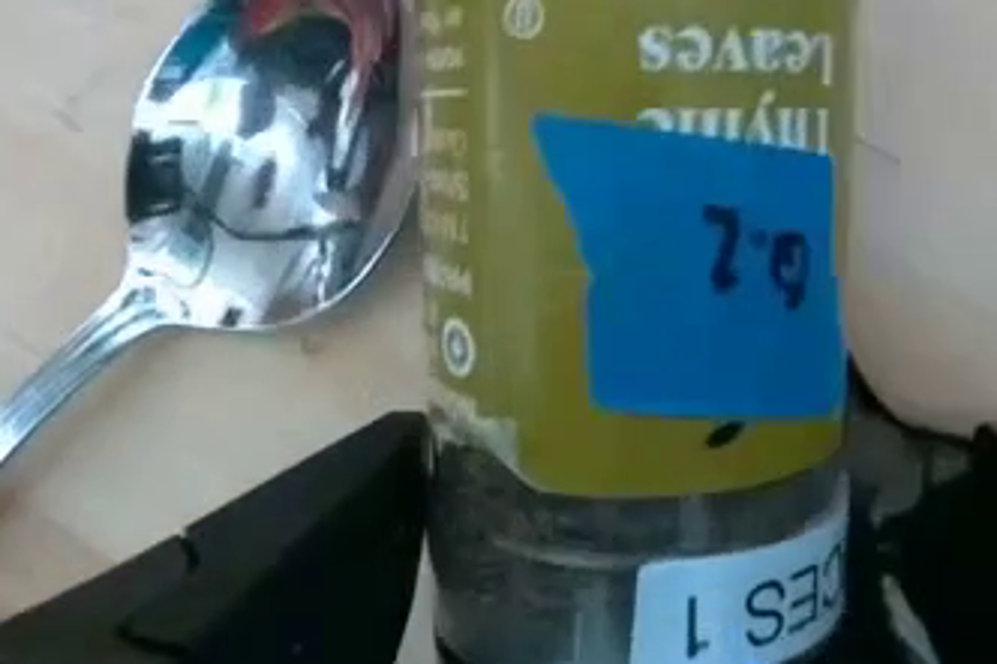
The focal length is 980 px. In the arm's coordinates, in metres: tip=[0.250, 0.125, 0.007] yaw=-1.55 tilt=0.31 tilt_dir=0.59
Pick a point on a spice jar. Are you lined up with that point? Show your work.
Spice jar: at (635, 226)
Spot straight below the gripper: (706, 458)
Error right in the picture ≈ -0.003 m
Error up in the picture ≈ 0.027 m
Picture right, in the arm's axes = (cos(yaw), sin(yaw)) = (cos(-1.55), sin(-1.55)) = (0.021, -1.000)
Picture up, in the arm's axes = (-sin(yaw), cos(yaw)) = (1.000, 0.021)
Move = error right · picture right + error up · picture up = -0.003 · (0.021, -1.000) + 0.027 · (1.000, 0.021) = (0.027, 0.004) m
Target = tip + move = (0.250, 0.125) + (0.027, 0.004) = (0.277, 0.129) m
Distance to move = √(0.027² + 0.004²) = 0.027 m
Lined up (within 0.02 m)? 0.027 ≥ 0.02, so no
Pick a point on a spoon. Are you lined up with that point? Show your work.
Spoon: at (265, 139)
Spot straight below the gripper: (706, 458)
Error right in the picture ≈ -0.051 m
Error up in the picture ≈ 0.036 m
Picture right, in the arm's axes = (cos(yaw), sin(yaw)) = (cos(-1.55), sin(-1.55)) = (0.021, -1.000)
Picture up, in the arm's axes = (-sin(yaw), cos(yaw)) = (1.000, 0.021)
Move = error right · picture right + error up · picture up = -0.051 · (0.021, -1.000) + 0.036 · (1.000, 0.021) = (0.035, 0.052) m
Target = tip + move = (0.250, 0.125) + (0.035, 0.052) = (0.285, 0.177) m
Distance to move = √(0.035² + 0.052²) = 0.063 m
Lined up (within 0.02 m)? 0.063 ≥ 0.02, so no
